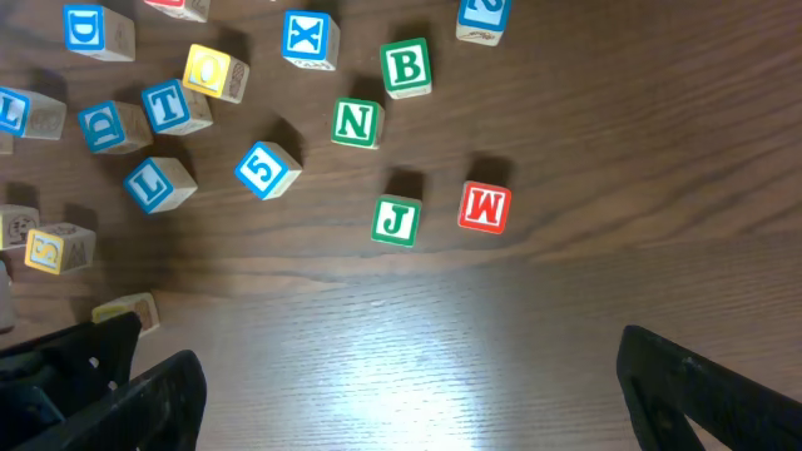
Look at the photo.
**Would the fingertips go beyond being level with the green picture cube seen at (405, 55) if the gripper moved 40cm the way it points?
A. Yes B. No**
A

**The gripper should back off from the green-topped cube seen at (357, 124); which way should it move sideways?
A. left B. right**
B

**Which way in the image, up or down, should the robot move the green-topped cube seen at (357, 124) to put it at the green picture cube seen at (405, 55)?
A. down B. up**
B

**From the camera's view, does the gripper sit left or right of the blue-faced cube seen at (310, 45)?
A. left B. right**
B

**The blue-faced cube seen at (310, 45) remains still. In the picture, must the green-topped cube seen at (357, 124) travel down or up to get to it?
A. up B. down**
A

